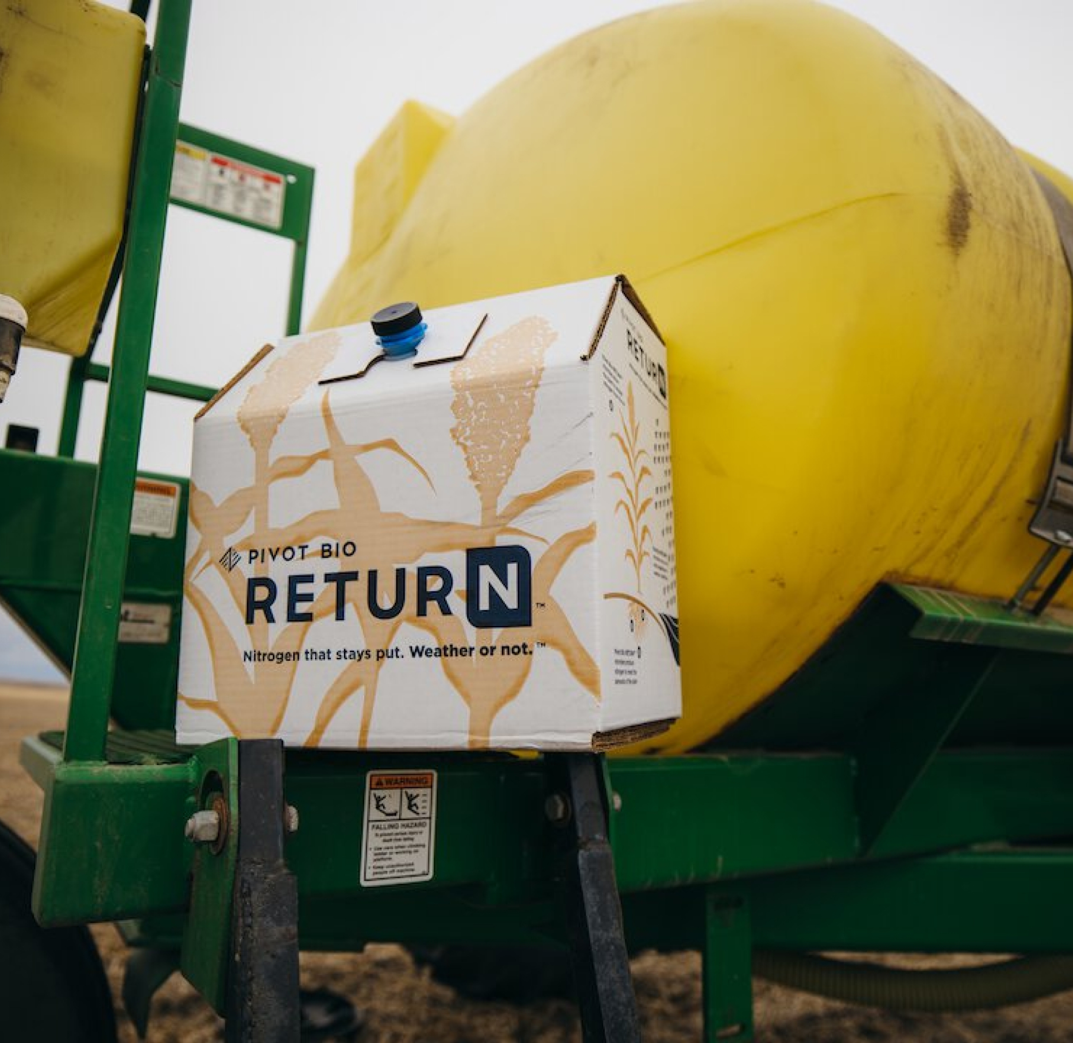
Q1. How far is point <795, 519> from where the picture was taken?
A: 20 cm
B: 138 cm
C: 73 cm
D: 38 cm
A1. B: 138 cm

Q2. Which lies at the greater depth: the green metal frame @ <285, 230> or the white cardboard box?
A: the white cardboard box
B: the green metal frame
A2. B: the green metal frame

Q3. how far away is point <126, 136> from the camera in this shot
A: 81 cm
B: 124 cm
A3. B: 124 cm

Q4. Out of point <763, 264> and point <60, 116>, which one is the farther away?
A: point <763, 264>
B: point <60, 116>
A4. A: point <763, 264>

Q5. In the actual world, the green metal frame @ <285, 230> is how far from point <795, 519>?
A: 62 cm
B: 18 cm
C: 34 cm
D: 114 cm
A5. D: 114 cm

